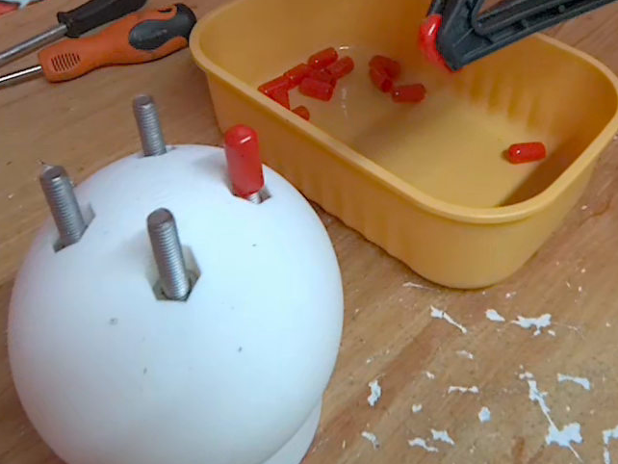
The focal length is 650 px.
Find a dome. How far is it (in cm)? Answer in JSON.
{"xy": [172, 349], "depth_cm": 19.1}
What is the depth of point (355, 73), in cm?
47.6
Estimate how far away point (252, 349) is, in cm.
20.1
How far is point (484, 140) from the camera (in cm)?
42.8
